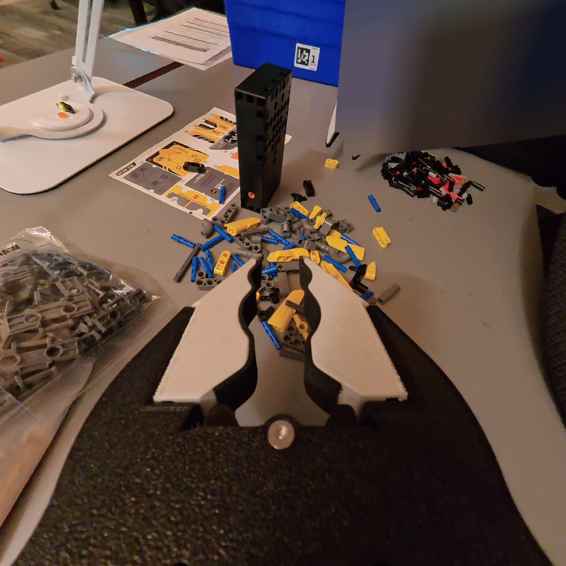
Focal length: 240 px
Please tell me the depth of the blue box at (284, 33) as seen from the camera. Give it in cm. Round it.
38 cm
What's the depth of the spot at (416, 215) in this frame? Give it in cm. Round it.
27 cm
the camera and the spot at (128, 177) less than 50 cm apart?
yes
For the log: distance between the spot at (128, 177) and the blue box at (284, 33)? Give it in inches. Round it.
14 in
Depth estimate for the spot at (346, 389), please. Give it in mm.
65 mm
